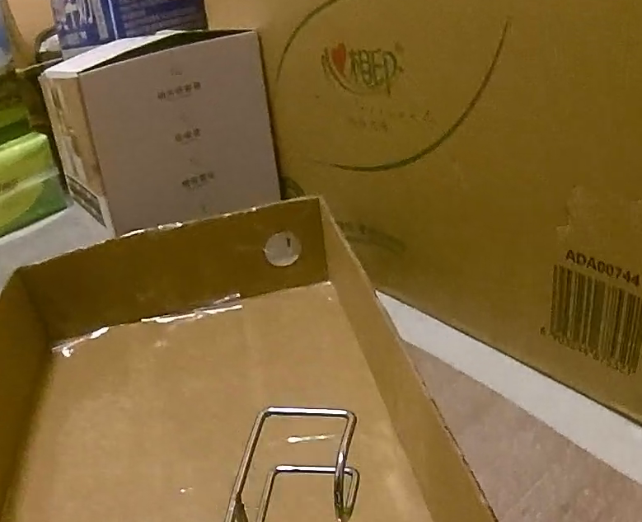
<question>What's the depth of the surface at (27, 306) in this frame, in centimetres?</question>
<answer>Approximately 37.9 cm</answer>
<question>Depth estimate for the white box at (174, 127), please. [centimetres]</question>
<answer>Approximately 41.0 cm</answer>
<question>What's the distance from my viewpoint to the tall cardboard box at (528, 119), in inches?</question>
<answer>Approximately 10.8 in</answer>
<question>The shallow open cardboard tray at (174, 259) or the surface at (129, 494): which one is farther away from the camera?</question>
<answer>The shallow open cardboard tray at (174, 259)</answer>
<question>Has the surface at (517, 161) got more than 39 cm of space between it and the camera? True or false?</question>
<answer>False</answer>
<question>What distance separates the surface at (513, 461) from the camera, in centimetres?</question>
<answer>Approximately 26.7 cm</answer>
